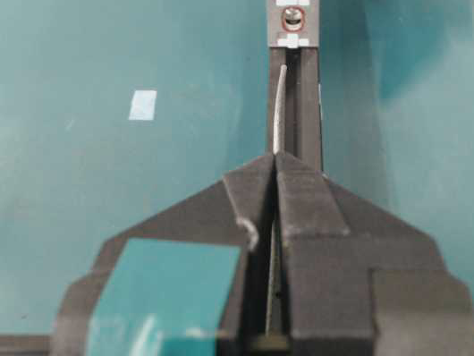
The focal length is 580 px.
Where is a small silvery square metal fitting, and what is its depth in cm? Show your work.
Position in the image: (292, 7)
Endpoints: (267, 16), (318, 16)
Size in the image = 318 - 267 = 51 px
True size ≈ 1.9 cm
Distance = focal length × true size / size in the image = 580 × 1.9 / 51 = 21.6 cm
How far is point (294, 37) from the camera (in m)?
0.226
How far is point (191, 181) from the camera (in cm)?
23.7
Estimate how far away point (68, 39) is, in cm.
29.0
